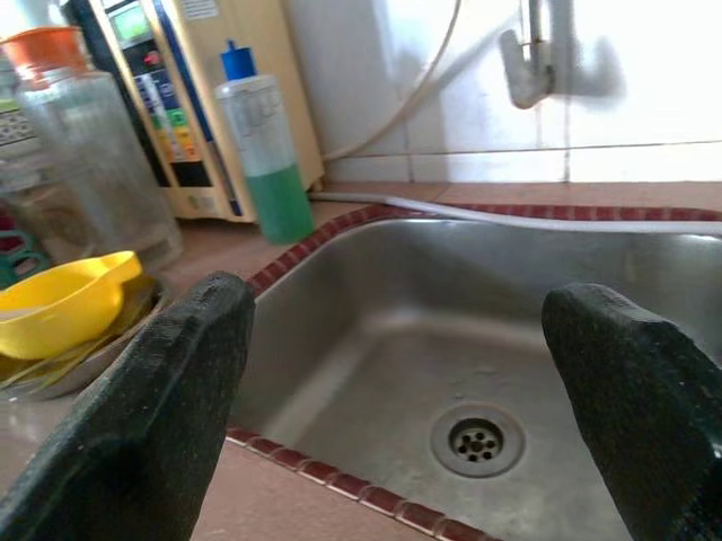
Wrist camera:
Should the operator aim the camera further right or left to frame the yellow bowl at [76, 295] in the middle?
Left.
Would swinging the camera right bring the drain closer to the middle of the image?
Yes.
